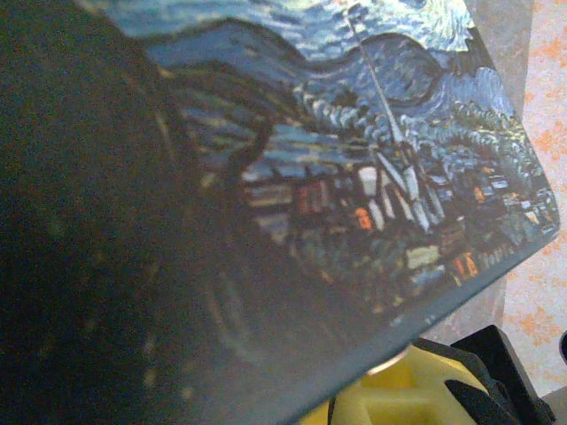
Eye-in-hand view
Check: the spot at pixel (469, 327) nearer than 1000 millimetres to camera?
yes
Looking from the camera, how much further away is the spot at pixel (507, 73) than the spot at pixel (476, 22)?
84 millimetres
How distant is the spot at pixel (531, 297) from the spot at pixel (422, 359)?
597 millimetres
